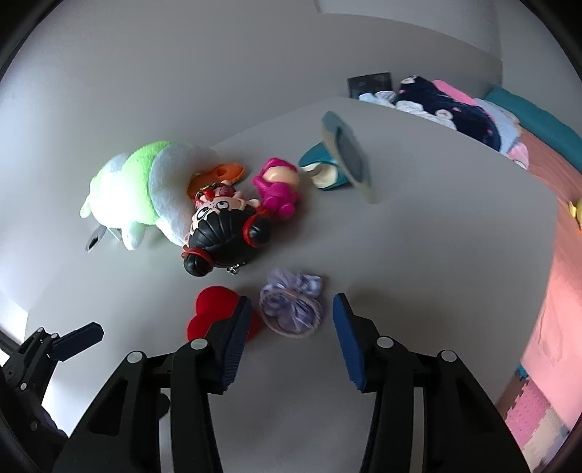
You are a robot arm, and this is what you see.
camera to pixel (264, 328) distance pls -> Roughly 14.0 cm
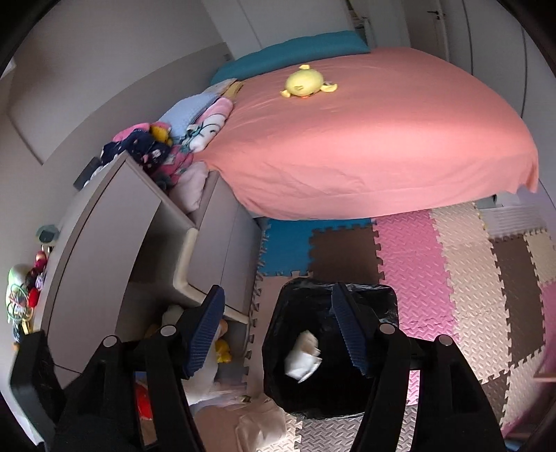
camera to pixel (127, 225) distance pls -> Roughly 39.0 cm
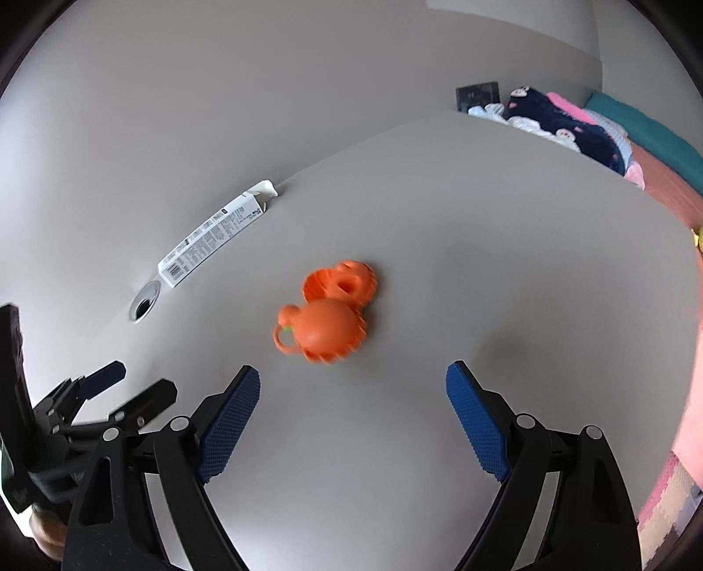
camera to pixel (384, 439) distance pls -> Roughly 13.1 cm
